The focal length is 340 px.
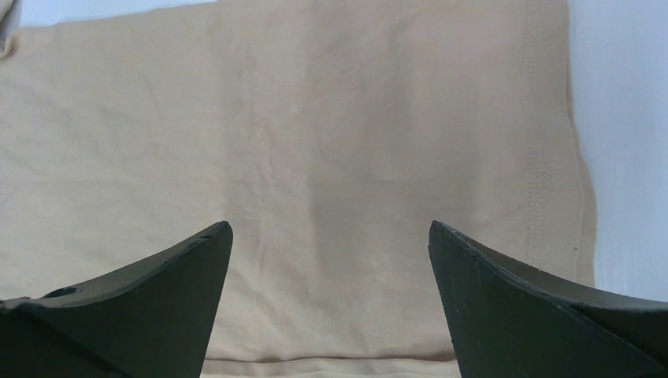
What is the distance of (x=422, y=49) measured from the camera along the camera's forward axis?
0.199 meters

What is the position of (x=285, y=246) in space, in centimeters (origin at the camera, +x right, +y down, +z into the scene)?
(-2.9, 3.5, 21.4)

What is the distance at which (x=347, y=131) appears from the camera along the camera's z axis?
207mm

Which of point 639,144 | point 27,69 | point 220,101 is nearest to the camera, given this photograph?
point 639,144

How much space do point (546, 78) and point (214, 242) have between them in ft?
0.625

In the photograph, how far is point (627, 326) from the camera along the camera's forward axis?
0.050 metres

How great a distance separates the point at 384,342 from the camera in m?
0.201

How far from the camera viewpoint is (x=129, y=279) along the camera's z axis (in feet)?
0.274

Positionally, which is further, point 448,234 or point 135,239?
point 135,239

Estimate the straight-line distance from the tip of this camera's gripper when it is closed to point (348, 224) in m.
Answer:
0.058

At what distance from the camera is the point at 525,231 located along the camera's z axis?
0.187 m

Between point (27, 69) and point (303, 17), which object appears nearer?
point (303, 17)

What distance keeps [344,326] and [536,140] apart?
0.153 meters

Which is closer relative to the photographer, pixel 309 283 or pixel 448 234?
pixel 448 234

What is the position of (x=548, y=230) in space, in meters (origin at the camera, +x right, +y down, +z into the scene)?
(0.118, 0.022, 0.184)

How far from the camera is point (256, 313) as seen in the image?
0.217m

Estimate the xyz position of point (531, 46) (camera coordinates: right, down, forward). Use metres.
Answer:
(0.110, -0.080, 0.187)

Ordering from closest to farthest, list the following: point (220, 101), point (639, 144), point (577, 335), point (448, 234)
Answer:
point (577, 335)
point (448, 234)
point (639, 144)
point (220, 101)

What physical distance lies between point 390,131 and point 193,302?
5.56 inches

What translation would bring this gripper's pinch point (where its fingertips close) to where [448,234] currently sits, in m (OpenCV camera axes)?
(0.044, -0.001, -0.023)

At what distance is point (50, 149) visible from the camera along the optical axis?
251mm

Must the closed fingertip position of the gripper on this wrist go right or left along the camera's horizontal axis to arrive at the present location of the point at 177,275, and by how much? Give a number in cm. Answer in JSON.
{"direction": "left", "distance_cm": 4.4}

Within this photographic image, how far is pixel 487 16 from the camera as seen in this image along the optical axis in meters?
0.192

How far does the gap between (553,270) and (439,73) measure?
0.127 metres

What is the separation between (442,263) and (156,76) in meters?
0.221

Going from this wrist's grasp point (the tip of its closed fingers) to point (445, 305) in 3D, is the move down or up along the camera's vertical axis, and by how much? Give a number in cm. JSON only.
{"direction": "down", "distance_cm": 2.7}

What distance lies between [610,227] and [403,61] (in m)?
0.145
